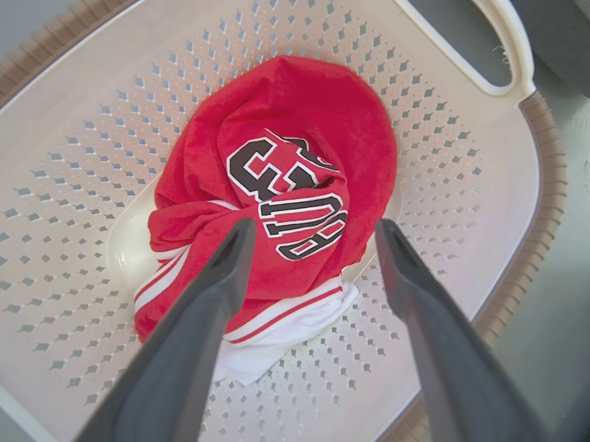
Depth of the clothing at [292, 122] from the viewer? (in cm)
I'd estimate 22.8 centimetres.
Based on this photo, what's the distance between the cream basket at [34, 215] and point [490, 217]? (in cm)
Somewhere around 25.6 centimetres.
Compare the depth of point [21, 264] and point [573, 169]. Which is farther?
Point [573, 169].
